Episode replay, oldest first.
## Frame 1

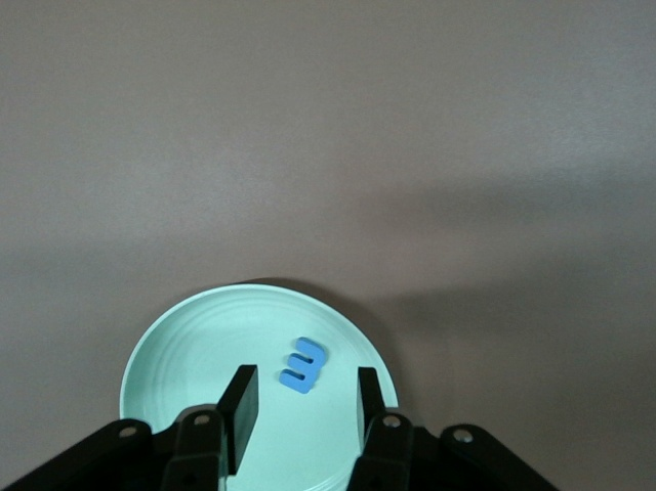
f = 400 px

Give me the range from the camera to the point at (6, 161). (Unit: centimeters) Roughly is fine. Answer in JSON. {"estimate_cm": 29}
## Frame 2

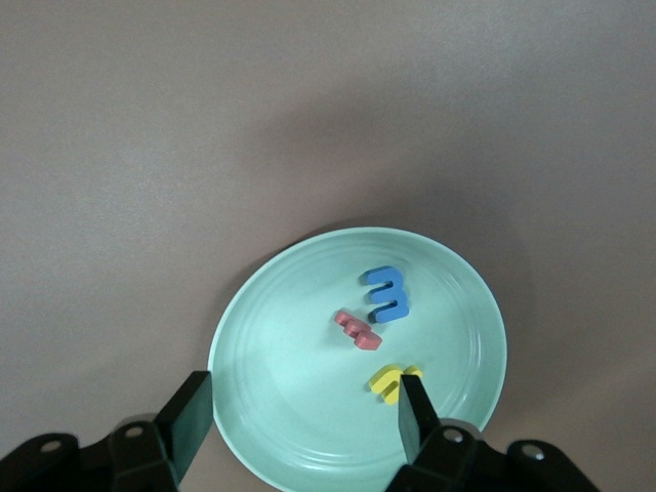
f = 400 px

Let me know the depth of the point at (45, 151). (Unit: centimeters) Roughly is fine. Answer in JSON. {"estimate_cm": 23}
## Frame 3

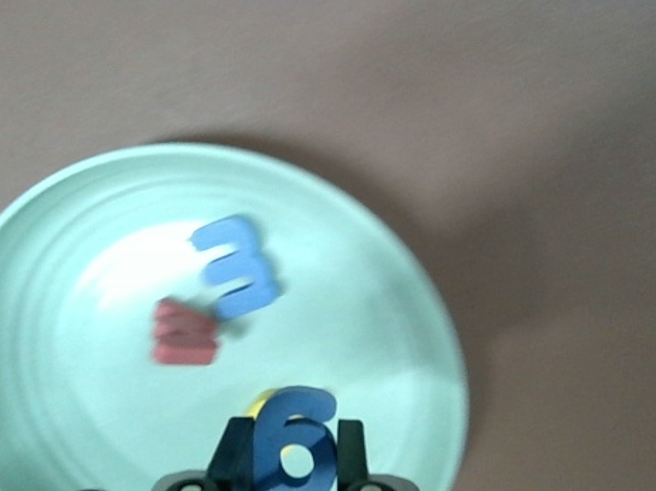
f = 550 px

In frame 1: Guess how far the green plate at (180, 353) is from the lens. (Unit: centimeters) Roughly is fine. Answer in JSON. {"estimate_cm": 30}
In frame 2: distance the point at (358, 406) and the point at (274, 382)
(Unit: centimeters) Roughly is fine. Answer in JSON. {"estimate_cm": 6}
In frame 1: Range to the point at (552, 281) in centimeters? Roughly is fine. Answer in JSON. {"estimate_cm": 28}
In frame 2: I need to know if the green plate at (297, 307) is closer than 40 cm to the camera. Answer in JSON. {"estimate": true}
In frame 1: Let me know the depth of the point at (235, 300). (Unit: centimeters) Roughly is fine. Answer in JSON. {"estimate_cm": 29}
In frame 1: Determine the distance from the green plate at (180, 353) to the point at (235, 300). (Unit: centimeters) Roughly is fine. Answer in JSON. {"estimate_cm": 6}
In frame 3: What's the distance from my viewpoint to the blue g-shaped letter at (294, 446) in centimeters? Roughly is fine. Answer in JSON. {"estimate_cm": 15}
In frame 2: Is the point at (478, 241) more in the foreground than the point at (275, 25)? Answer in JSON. {"estimate": false}
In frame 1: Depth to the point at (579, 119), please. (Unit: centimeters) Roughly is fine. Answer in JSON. {"estimate_cm": 27}
